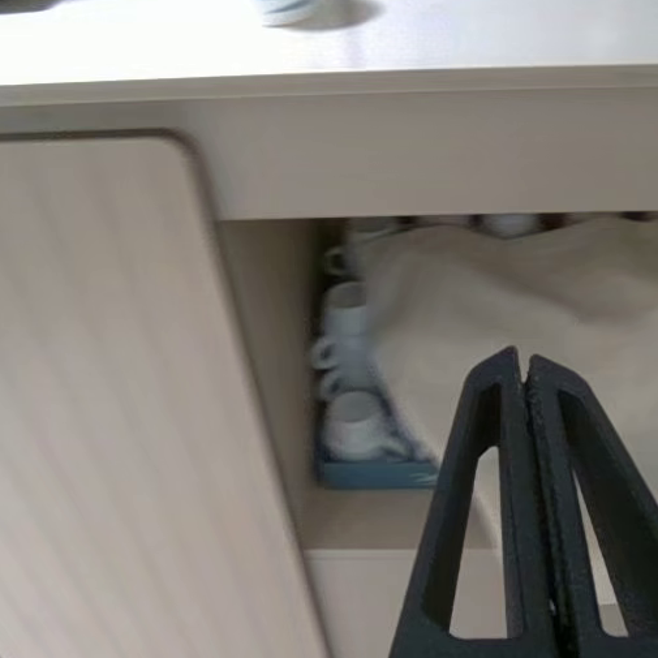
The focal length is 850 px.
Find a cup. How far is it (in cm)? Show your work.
Location: (360, 438)
Endpoints: (367, 392), (367, 460)
Size in the image = 460 − 392 = 68 px
Real size ≈ 7.2 cm
Distance from the camera = focal length × real size ÷ size in the image = 850 × 7.2 ÷ 68 = 90.0 cm
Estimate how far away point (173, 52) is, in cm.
55.8
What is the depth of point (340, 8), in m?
0.61
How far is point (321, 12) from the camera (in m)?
0.61
